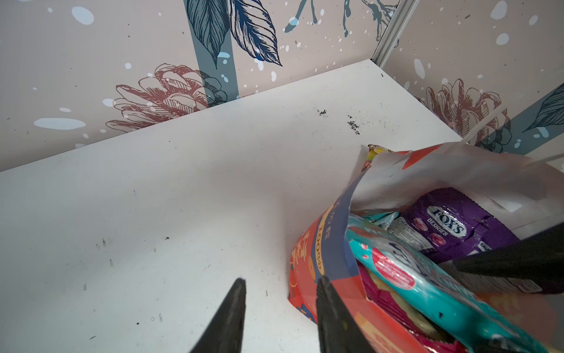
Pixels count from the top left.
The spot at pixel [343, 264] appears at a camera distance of 0.12 m.
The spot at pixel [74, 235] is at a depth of 0.33 m.
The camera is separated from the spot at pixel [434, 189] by 0.22 m.
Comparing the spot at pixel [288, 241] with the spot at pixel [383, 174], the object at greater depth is the spot at pixel [288, 241].
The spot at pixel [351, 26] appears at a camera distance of 0.60 m.
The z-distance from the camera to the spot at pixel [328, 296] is 0.08 m.
